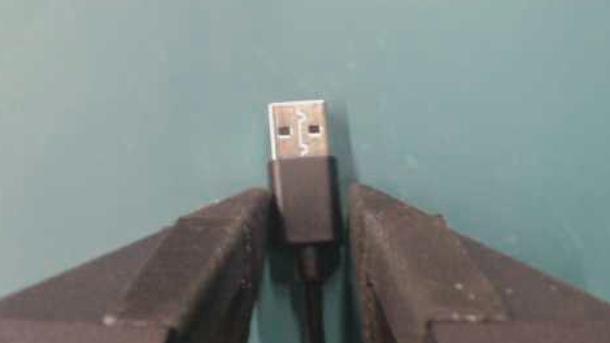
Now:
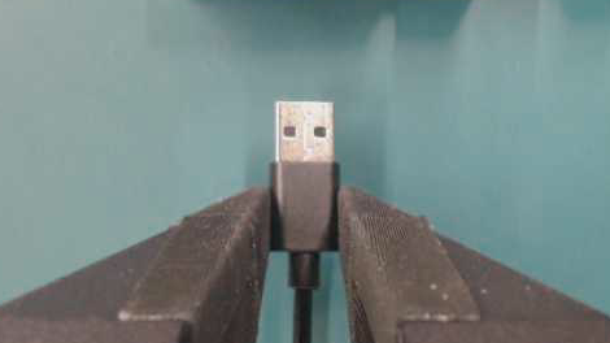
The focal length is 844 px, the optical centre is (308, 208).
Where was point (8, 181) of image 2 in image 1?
out of view
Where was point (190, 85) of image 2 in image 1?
out of view
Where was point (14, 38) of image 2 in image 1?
out of view
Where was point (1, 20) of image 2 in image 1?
out of view
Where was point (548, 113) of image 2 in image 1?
out of view
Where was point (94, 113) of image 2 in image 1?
out of view
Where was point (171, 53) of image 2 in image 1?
out of view
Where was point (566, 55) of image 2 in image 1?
out of view
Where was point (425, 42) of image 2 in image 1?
out of view
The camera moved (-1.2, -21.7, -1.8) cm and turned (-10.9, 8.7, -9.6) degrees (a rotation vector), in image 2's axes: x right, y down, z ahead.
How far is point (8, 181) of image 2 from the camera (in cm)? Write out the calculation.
Match in image 1: out of view, so can't triangulate
Estimated depth ≈ 14.5 cm
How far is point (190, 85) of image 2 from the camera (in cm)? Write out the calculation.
Match in image 1: out of view, so can't triangulate
Estimated depth ≈ 14.6 cm
